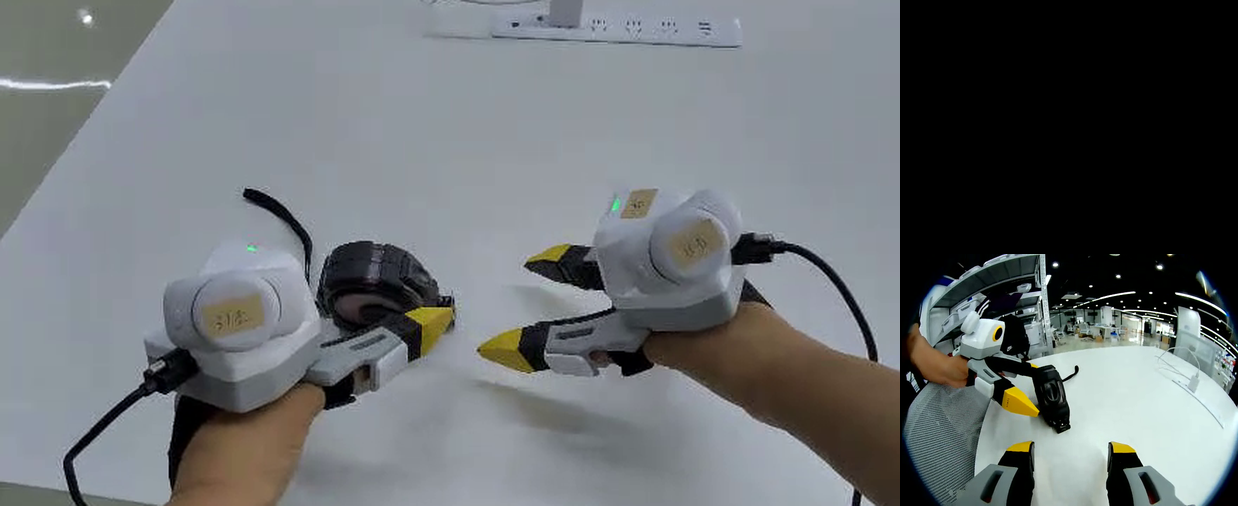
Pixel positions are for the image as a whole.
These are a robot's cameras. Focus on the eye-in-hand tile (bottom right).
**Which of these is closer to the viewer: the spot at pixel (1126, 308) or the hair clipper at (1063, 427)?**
The hair clipper at (1063, 427) is the nearer one.

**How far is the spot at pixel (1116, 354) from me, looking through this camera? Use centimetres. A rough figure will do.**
The camera is 51 cm from the spot at pixel (1116, 354).

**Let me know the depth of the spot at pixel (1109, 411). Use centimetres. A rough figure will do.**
20 cm.

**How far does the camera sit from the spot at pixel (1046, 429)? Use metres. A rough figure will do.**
I'd say 0.18 m.

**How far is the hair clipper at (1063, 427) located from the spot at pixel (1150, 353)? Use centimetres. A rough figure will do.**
It comes to 70 cm.

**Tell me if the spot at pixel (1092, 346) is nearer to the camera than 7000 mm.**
yes

